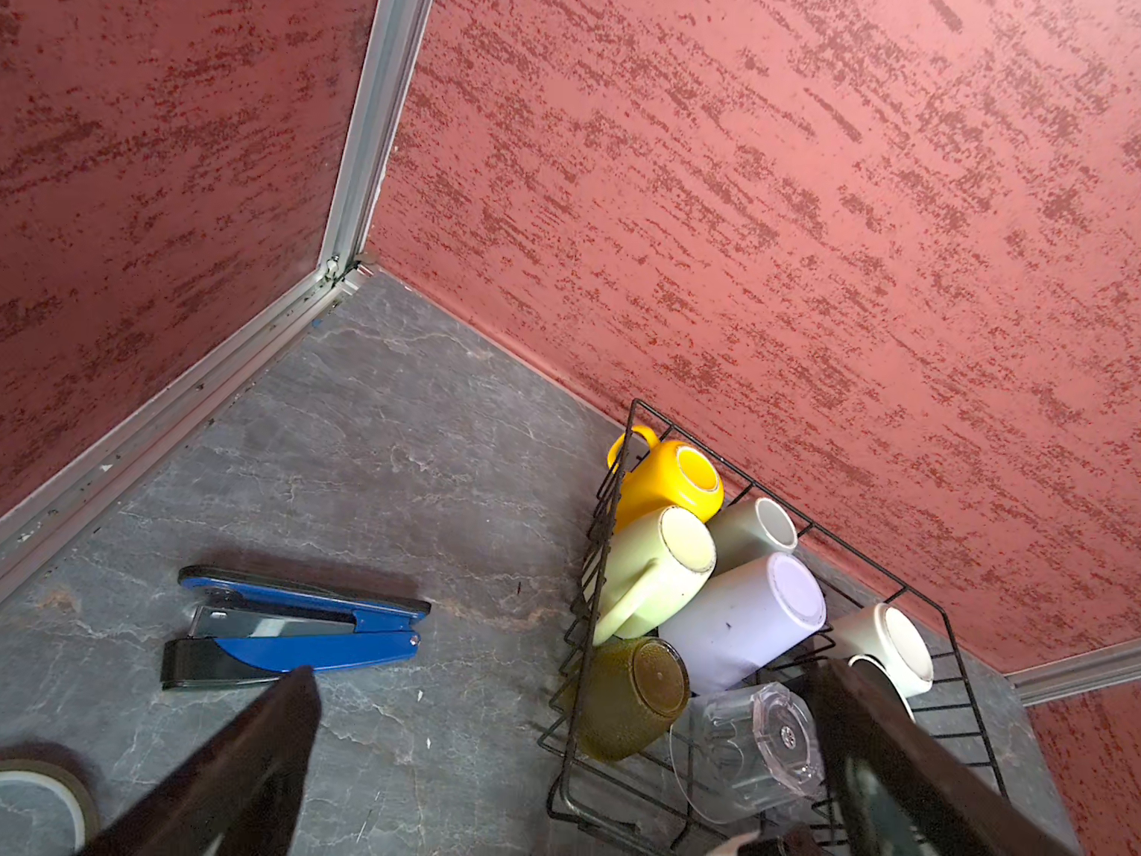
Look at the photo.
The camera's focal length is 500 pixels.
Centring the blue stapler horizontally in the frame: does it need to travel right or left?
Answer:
Right
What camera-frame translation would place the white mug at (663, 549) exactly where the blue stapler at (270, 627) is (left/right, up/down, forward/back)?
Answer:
Left: 0.264 m / down: 0.027 m / back: 0.071 m
